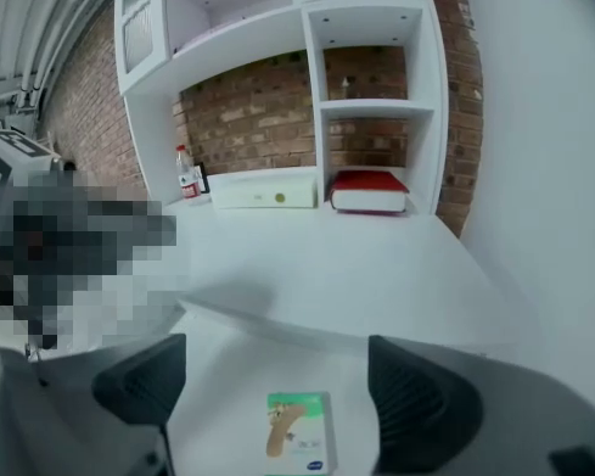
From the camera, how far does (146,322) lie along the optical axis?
0.27m

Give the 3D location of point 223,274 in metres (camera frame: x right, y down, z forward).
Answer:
(-0.114, 0.057, 0.266)

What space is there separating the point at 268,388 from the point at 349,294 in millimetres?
185

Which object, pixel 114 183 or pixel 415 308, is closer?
pixel 415 308

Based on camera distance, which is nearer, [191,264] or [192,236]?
[191,264]

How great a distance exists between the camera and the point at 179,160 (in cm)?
54.4

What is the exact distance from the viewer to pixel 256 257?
304mm

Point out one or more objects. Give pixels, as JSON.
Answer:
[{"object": "small green box", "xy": [299, 442]}]

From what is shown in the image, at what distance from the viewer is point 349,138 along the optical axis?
25.88 inches

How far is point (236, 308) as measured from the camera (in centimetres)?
20.4

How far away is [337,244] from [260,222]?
0.656 ft

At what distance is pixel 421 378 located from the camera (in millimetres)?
47

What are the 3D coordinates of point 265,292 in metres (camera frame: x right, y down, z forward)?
(-0.040, 0.071, 0.227)

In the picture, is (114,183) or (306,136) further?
(114,183)

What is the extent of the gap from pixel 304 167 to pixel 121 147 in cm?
141.3

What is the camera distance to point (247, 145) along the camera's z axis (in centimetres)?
76.1

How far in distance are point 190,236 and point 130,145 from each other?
1.21 m

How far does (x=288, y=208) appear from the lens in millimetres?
503
